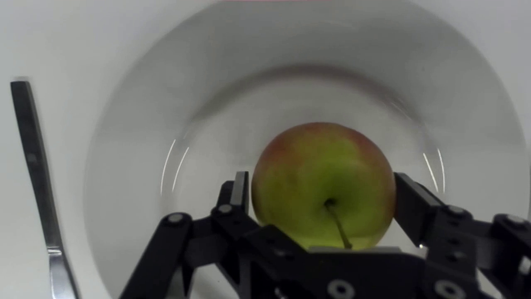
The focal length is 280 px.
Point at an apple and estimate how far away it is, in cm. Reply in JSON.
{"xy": [321, 179], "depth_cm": 12.5}
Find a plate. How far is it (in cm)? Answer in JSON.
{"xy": [125, 166], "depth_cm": 16.6}
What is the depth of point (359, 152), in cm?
12.9
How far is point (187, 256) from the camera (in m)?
0.102
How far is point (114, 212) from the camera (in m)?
0.168
